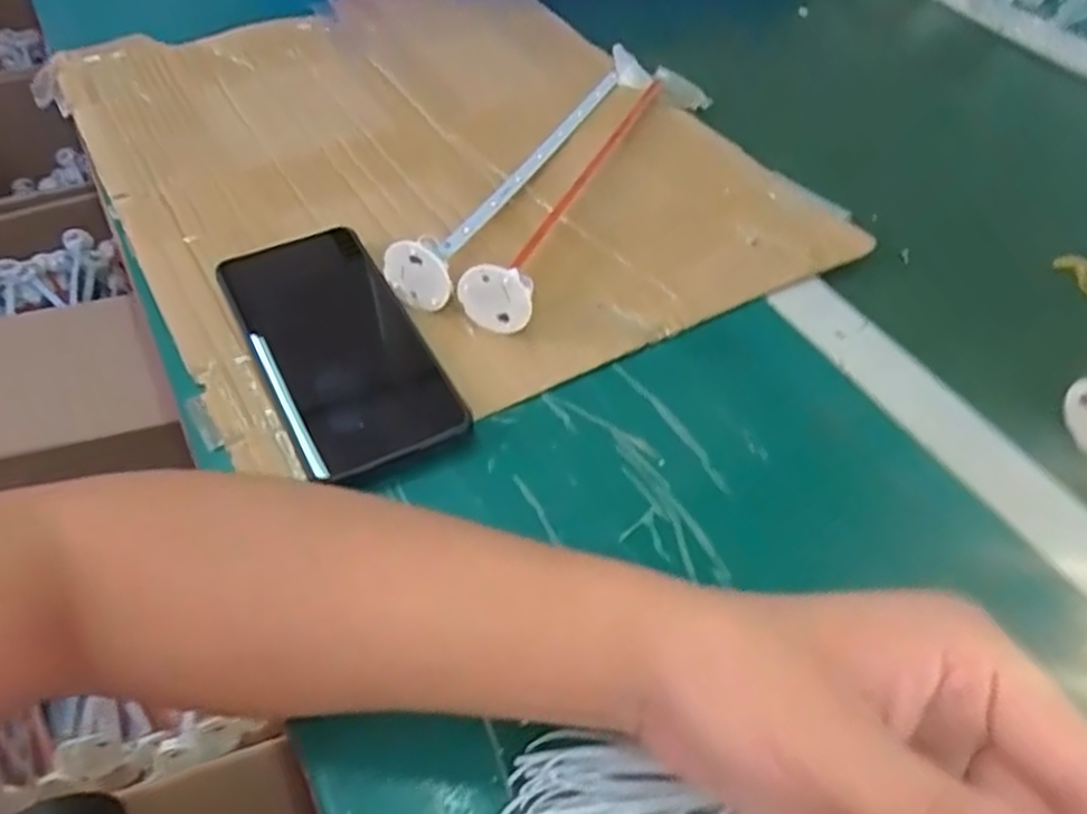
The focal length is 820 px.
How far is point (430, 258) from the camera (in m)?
0.495
